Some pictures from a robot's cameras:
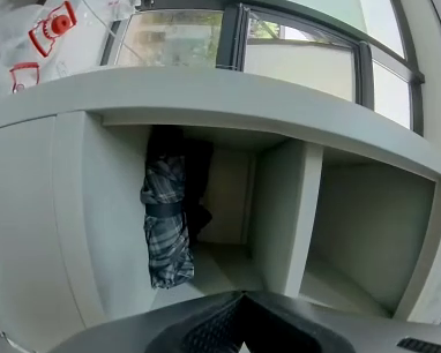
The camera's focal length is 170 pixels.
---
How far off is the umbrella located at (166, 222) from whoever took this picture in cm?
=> 24.0
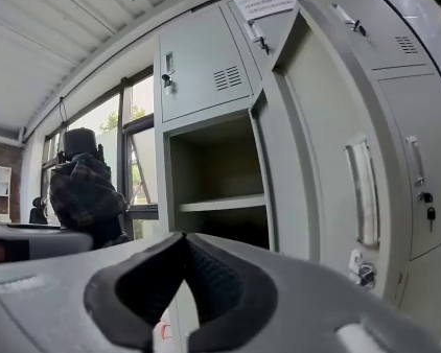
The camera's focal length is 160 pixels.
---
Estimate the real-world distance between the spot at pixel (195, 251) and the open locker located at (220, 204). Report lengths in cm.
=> 32.7
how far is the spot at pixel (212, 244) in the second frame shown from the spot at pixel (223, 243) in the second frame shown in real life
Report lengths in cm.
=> 0.8
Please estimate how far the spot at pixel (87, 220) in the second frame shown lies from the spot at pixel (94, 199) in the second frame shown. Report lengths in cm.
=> 2.0
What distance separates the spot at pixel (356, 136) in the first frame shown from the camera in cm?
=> 11.5
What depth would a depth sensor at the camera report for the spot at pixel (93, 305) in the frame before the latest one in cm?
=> 11.7
